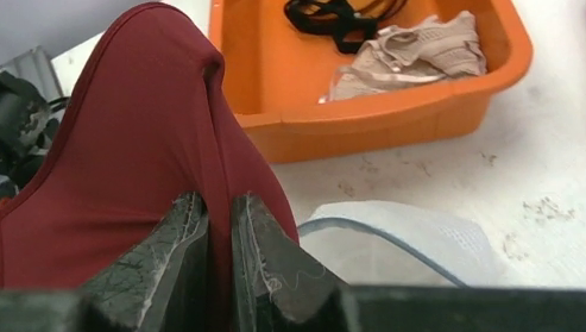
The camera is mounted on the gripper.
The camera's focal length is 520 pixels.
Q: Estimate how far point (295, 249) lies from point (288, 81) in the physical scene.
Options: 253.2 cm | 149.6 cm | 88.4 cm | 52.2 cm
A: 52.2 cm
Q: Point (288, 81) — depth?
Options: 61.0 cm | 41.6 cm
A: 61.0 cm
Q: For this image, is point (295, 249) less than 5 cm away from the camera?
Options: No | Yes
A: No
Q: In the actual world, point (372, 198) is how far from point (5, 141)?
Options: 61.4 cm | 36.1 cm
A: 36.1 cm
